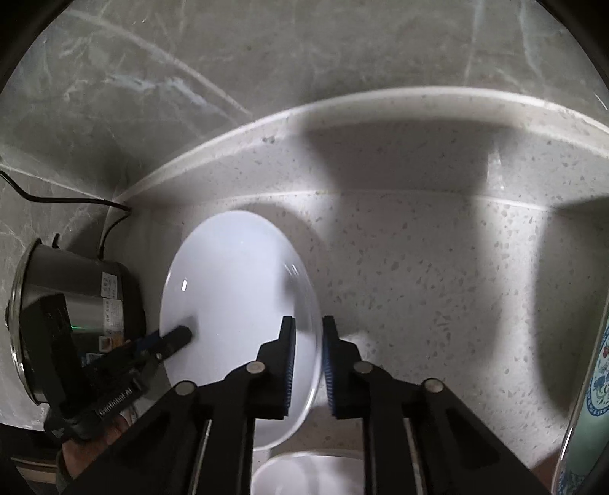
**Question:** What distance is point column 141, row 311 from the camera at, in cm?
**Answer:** Roughly 24.8 centimeters from the viewpoint.

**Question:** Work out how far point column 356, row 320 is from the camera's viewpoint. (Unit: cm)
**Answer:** Looks like 11.7 centimeters.

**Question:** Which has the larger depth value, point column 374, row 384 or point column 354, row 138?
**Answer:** Point column 354, row 138 is the farther one.

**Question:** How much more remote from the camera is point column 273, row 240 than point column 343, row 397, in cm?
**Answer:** Looks like 7.6 centimeters.

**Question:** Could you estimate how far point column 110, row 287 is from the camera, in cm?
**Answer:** Depth: 20.9 centimeters.

